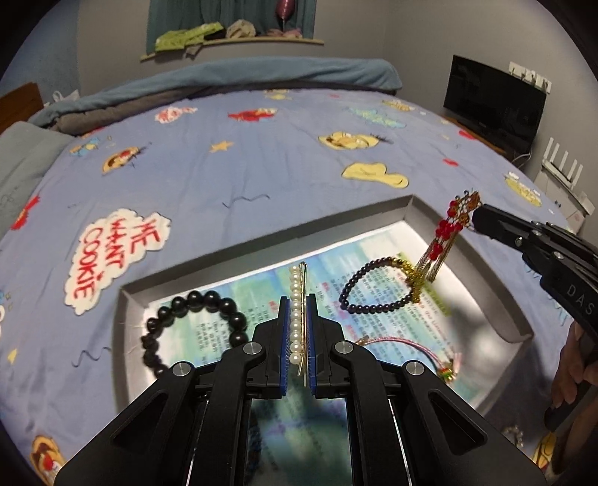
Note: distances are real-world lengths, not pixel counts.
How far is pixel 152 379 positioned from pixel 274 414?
93 mm

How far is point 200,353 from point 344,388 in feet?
0.398

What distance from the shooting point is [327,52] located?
1563 mm

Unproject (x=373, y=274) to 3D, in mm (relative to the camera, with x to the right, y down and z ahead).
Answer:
(66, 24, 193)

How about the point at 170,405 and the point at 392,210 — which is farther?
the point at 392,210

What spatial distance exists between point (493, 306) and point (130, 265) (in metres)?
0.351

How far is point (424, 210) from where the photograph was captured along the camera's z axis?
0.210 metres

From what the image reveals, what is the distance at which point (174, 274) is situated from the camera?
0.161 metres

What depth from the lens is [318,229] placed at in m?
0.197

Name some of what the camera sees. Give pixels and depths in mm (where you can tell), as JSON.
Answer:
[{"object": "shallow grey box lid", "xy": [422, 209], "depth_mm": 211}, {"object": "black monitor", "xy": [493, 101]}, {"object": "blue cartoon-print bedsheet", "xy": [243, 180], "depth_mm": 293}, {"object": "black bead bracelet", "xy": [194, 303]}, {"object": "pink cord bracelet", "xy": [409, 342]}, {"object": "pearl hairpin", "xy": [298, 318], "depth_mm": 110}]

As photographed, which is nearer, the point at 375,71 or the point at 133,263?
the point at 133,263

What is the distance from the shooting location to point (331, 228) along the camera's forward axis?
7.95 inches

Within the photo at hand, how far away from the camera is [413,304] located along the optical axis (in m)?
0.172

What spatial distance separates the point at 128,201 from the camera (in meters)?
0.263

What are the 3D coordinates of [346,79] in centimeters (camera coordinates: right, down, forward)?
(21.3, -74.6, 81.5)

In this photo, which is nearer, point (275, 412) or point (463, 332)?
point (275, 412)

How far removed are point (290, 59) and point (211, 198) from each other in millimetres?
917

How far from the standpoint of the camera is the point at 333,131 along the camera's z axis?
436 mm
